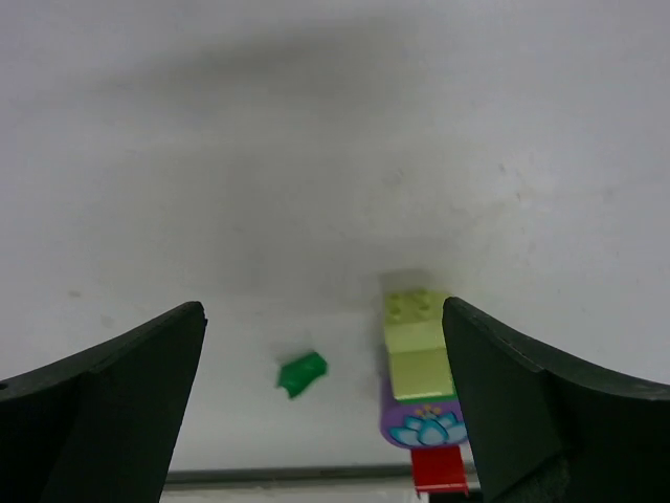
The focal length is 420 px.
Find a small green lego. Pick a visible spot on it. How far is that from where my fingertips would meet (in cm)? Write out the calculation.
Where the fingertips would meet: pixel (322, 308), depth ≈ 14.9 cm
Small green lego: pixel (304, 371), depth ≈ 28.4 cm
Forward = object depth − fingertip depth = 28.4 − 14.9 = 13.5 cm
Right of the fingertips ≈ -1.7 cm
Down from the fingertips ≈ 6.1 cm
Total distance = √(forward² + right² + down²) = √(13.5² + (-1.7)² + 6.1²) = 14.9 cm
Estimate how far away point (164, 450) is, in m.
0.115
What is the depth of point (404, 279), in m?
0.243
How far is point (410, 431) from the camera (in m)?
0.244
